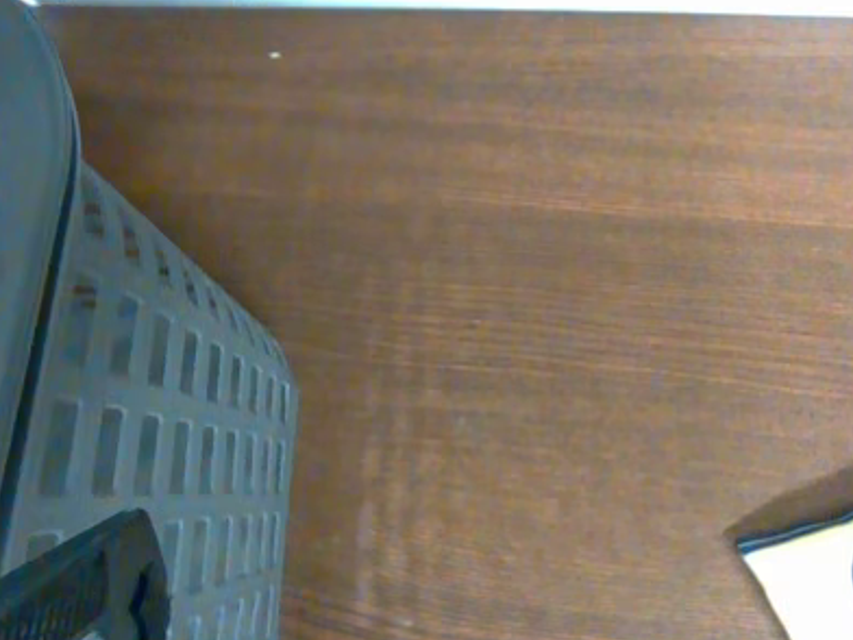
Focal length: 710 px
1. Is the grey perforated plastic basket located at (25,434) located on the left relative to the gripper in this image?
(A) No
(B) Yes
B
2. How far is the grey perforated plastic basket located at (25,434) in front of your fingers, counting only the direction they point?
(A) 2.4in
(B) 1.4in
A
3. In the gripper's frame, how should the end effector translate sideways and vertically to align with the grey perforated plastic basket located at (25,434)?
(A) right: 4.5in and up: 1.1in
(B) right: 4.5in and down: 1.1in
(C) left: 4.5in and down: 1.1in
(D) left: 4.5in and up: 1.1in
C
